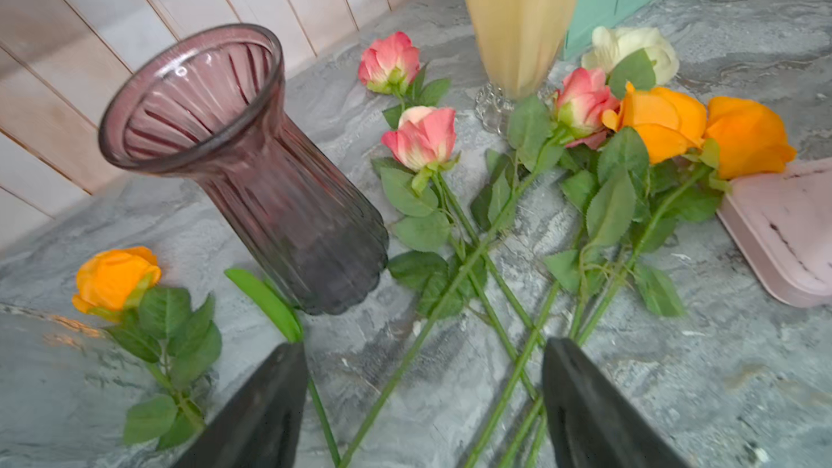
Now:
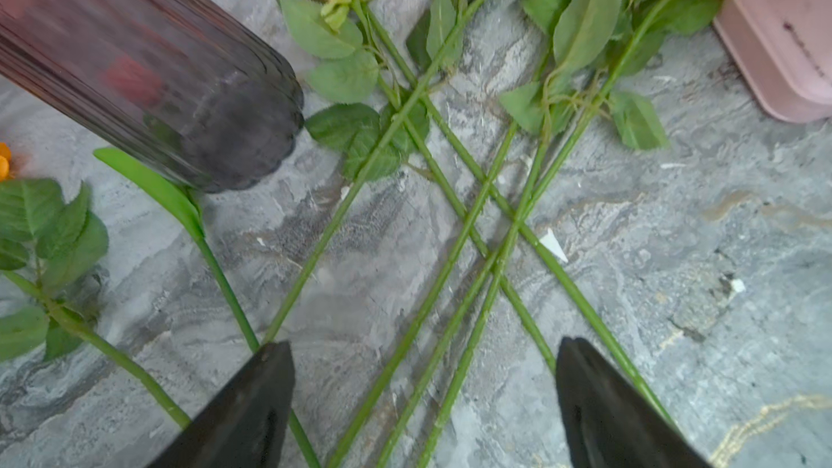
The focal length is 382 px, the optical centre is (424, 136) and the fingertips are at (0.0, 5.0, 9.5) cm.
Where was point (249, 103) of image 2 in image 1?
[357, 247]
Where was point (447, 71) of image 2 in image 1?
[502, 232]
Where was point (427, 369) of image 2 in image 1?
out of view
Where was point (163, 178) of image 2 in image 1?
[279, 298]
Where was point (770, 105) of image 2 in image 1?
[772, 289]
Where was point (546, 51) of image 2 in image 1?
[581, 226]
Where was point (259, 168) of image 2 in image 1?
[352, 298]
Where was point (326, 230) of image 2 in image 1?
[402, 359]
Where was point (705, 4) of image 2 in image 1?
[707, 199]
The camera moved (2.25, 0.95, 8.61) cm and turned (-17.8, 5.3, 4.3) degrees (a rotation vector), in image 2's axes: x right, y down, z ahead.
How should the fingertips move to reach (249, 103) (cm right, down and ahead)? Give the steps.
Match in image 1: (357, 247)
Lens distortion: small
Without the rotation = (357, 247) rotated by (17.8, -5.3, -4.3) degrees = (327, 132)
Shift in x = 327 - 249 = 78 px
Pixels from centre = 327 - 424 = -97 px
Depth = (focal length * move right - pixels from centre * move ahead) / shift = (382 * 2.25 - (-97) * 8.61) / 78 = (859.5 - (-835.17)) / 78 = 1694.67 / 78 = 21.7 cm
Right of the camera = (x - centre x) * depth / focal length = (249 - 424) * 21.7 / 382 = -9.9 cm
Down from the camera = (y - centre y) * depth / focal length = (103 - 136) * 21.7 / 382 = -1.9 cm
From the fingertips = (right, down, depth) - fingertips = (-9.9, -1.9, 21.7) - (0.0, 5.0, 9.5) = (-9.9, -6.9, 12.2) cm
Between the fingers? no
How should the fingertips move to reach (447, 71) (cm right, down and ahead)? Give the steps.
Match in image 1: (502, 232)
Lens distortion: small, but non-square pixels can throw off triangulation
Depth ≈ 26.6 cm
Right of the camera ≈ 1.6 cm
Down from the camera ≈ -4.2 cm
From the fingertips = (right, down, depth) - fingertips = (1.6, -4.2, 26.6) - (0.0, 5.0, 9.5) = (1.6, -9.2, 17.1) cm
Between the fingers? no
